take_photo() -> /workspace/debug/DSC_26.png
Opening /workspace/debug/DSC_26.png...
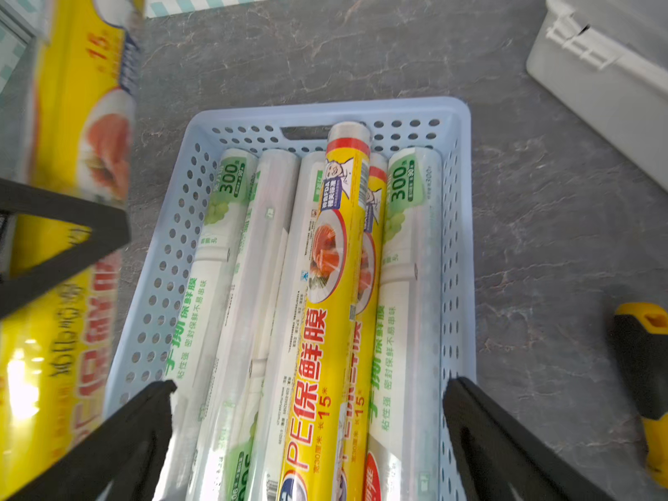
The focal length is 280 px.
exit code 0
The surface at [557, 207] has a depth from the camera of 278mm.
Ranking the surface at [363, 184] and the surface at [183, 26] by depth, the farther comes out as the surface at [183, 26].
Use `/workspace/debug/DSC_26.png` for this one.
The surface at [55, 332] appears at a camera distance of 107mm.
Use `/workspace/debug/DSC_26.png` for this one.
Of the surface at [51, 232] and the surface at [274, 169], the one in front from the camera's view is the surface at [51, 232].
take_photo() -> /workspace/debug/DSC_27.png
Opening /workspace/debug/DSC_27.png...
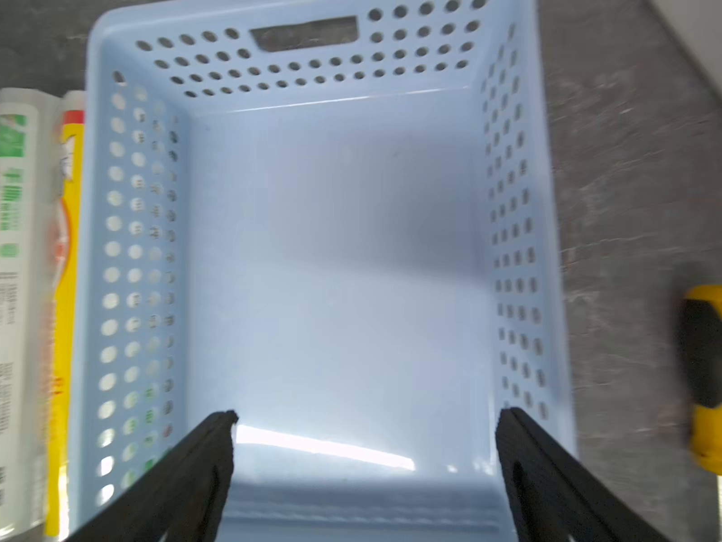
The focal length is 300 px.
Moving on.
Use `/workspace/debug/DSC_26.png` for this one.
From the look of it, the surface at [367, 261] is 249mm from the camera.
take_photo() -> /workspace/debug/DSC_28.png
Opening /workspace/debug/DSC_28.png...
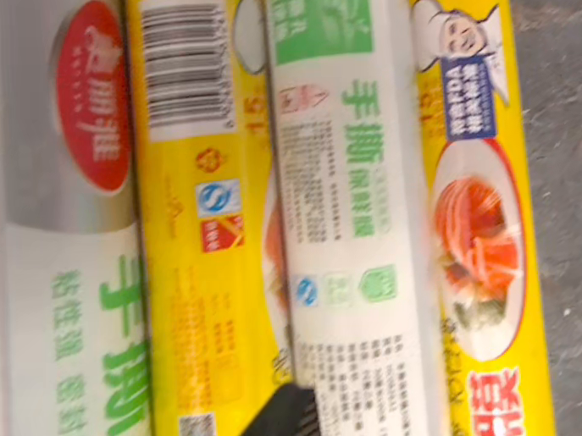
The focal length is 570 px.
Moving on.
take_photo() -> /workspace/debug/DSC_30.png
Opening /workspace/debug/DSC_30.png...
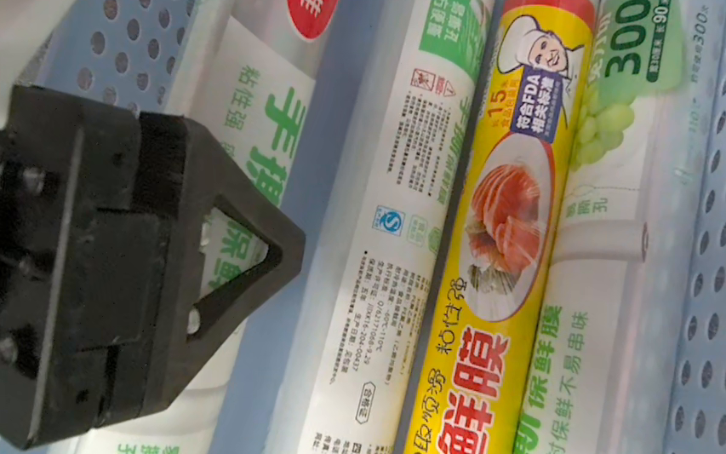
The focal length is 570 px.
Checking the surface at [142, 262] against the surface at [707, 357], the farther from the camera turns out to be the surface at [707, 357].
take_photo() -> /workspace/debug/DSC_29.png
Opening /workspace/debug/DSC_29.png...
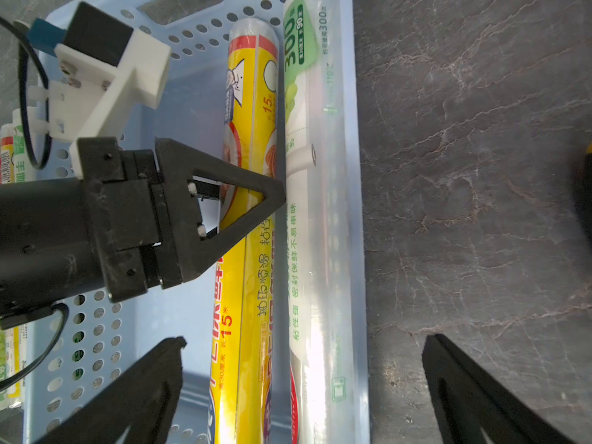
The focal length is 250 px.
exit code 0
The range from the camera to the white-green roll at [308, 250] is 156mm.
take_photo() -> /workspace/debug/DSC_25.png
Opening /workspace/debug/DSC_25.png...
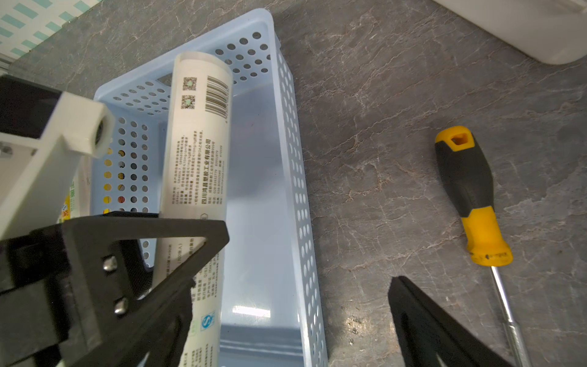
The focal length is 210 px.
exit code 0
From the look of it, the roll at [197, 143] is 153mm from the camera.
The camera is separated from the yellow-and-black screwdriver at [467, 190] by 165mm.
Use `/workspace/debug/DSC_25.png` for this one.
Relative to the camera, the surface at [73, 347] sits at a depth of 92mm.
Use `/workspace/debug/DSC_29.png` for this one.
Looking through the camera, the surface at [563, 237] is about 146mm away.
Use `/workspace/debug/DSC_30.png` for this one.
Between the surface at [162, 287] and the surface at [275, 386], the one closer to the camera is the surface at [162, 287].
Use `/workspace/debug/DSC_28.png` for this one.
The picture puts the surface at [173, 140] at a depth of 181mm.
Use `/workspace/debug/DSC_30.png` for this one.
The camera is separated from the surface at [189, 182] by 135mm.
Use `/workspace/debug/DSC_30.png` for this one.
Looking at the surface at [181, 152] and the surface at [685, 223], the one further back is the surface at [685, 223].
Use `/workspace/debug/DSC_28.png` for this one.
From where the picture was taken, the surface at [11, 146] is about 171mm away.
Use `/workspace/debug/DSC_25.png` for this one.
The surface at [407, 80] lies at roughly 214mm from the camera.
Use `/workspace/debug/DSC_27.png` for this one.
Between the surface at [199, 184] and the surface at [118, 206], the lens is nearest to the surface at [118, 206].
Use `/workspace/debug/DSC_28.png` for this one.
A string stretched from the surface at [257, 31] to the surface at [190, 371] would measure 96mm.
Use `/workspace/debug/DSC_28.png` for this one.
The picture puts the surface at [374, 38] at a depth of 172mm.
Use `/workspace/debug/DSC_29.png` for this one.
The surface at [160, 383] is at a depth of 85mm.
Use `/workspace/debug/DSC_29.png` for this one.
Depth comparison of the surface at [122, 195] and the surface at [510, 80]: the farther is the surface at [510, 80].
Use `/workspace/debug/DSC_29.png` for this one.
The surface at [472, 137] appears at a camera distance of 164mm.
